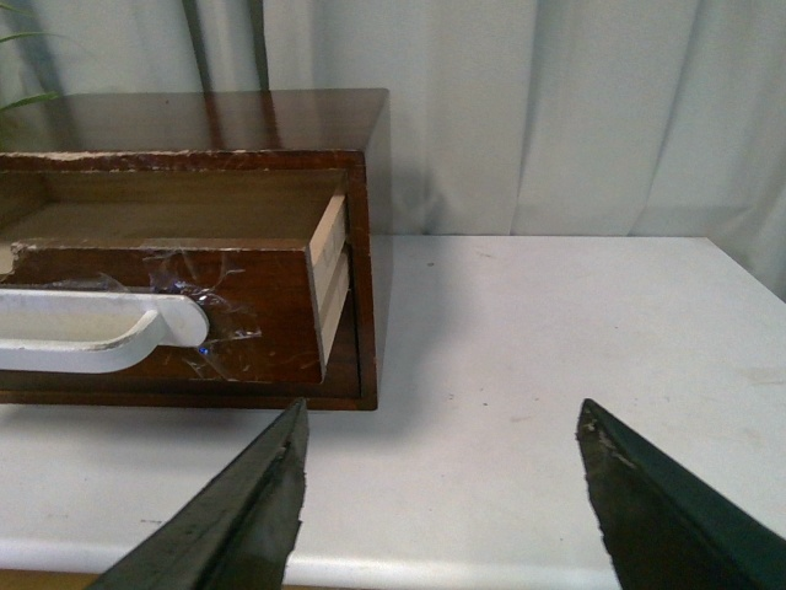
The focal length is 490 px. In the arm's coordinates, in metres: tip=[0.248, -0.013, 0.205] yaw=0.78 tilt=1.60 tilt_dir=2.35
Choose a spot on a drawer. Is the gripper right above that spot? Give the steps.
Drawer: pixel (183, 314)
Where the gripper would land: below the image
Gap right in the image ≈ -0.111 m
Gap up in the image ≈ 0.124 m
Image right, in the arm's axes = (cos(yaw), sin(yaw)) = (cos(0.78), sin(0.78)) = (0.711, 0.703)
Image up, in the arm's axes = (-sin(yaw), cos(yaw)) = (-0.703, 0.711)
Move = gap right × image right + gap up × image up = -0.111 × (0.711, 0.703) + 0.124 × (-0.703, 0.711) = (-0.166, 0.010) m
Target = tip + move = (0.248, -0.013) + (-0.166, 0.010) = (0.082, -0.003) m
Distance to move = √((-0.166)² + 0.010²) = 0.166 m
Lined up (within 0.02 m)? 0.166 ≥ 0.02, so no
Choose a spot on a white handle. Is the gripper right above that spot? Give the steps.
White handle: pixel (85, 332)
Where the gripper would land: below the image
Gap right in the image ≈ -0.165 m
Gap up in the image ≈ 0.126 m
Image right, in the arm's axes = (cos(yaw), sin(yaw)) = (cos(0.78), sin(0.78)) = (0.711, 0.703)
Image up, in the arm's axes = (-sin(yaw), cos(yaw)) = (-0.703, 0.711)
Move = gap right × image right + gap up × image up = -0.165 × (0.711, 0.703) + 0.126 × (-0.703, 0.711) = (-0.206, -0.026) m
Target = tip + move = (0.248, -0.013) + (-0.206, -0.026) = (0.042, -0.039) m
Distance to move = √((-0.206)² + (-0.026)²) = 0.208 m
Lined up (within 0.02 m)? 0.208 ≥ 0.02, so no
